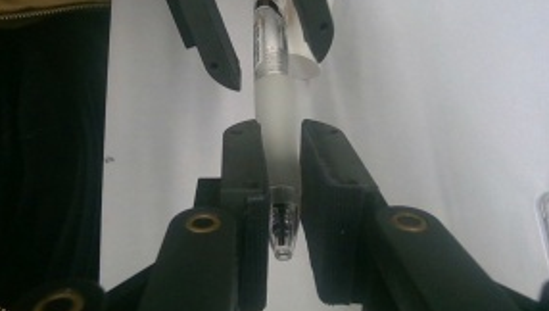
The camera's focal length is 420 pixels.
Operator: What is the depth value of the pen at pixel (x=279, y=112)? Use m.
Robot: The camera is 0.092 m from the pen at pixel (x=279, y=112).
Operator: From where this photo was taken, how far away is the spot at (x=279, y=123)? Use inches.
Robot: 3.6 in.
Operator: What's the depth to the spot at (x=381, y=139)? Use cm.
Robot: Close to 23.5 cm.
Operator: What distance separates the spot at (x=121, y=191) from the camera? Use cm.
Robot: Around 21.9 cm.
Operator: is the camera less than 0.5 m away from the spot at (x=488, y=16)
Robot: Yes
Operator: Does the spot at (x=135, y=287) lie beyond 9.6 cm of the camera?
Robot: No
